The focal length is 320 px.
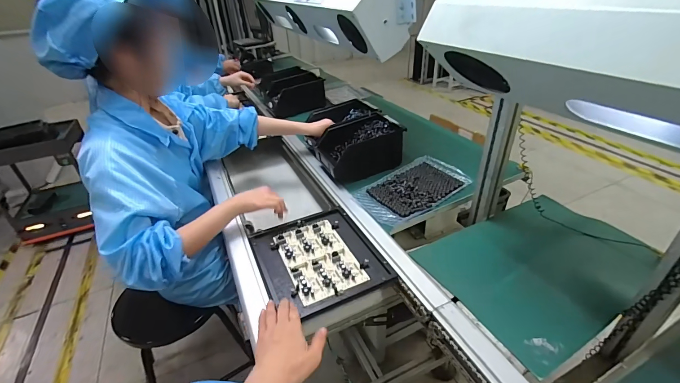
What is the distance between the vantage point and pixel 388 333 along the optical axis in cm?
108.9

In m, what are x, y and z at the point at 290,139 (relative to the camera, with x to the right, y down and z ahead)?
(-0.171, -0.179, 1.108)

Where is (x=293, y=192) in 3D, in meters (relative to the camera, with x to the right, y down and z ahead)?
(-0.149, 0.004, 1.030)

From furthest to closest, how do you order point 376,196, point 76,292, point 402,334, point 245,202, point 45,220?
point 45,220 → point 76,292 → point 402,334 → point 376,196 → point 245,202

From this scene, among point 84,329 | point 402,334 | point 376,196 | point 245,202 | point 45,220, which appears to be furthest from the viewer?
point 45,220

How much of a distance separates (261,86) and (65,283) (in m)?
1.239

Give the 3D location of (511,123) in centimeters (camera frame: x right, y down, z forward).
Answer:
(33.2, -13.2, 62.3)

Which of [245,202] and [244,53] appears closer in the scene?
[245,202]

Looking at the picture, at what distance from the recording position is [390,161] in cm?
88.5

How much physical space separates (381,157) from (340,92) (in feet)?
2.025

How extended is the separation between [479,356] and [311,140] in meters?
0.698

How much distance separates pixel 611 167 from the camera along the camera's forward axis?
2009 mm

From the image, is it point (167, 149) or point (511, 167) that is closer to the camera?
point (167, 149)

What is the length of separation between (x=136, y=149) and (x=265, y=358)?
0.486 metres

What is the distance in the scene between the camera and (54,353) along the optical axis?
3.950 feet

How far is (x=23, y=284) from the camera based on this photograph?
1.423m

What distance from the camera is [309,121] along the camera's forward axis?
3.279 ft

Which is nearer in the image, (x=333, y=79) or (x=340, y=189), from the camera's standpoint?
(x=340, y=189)

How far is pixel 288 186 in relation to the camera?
3.491ft

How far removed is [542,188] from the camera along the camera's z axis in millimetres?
2466

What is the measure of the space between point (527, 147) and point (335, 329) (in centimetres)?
239.9

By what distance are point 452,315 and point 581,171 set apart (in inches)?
87.89

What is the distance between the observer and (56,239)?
160.7 centimetres
